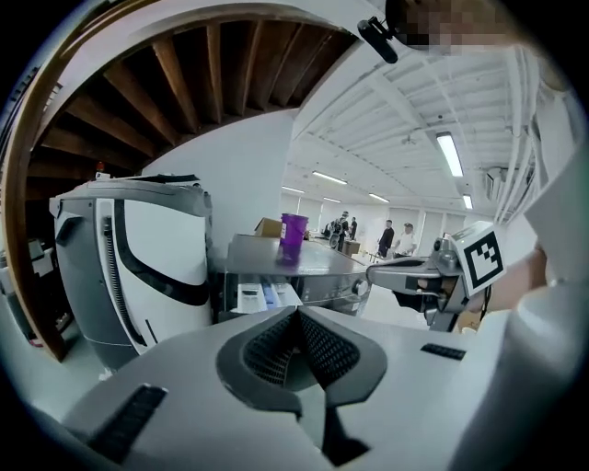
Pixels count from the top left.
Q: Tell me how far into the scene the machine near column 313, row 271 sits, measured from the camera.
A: 45.0 cm, roughly.
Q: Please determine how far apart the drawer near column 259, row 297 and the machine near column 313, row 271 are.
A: 19.1 cm or so.
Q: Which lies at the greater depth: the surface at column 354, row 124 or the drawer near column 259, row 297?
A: The farther one is the surface at column 354, row 124.
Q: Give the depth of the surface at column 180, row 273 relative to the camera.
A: Around 41.3 cm.
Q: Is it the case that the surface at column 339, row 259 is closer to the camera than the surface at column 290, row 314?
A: No
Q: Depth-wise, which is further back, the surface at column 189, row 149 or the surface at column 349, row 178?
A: My answer is the surface at column 349, row 178.
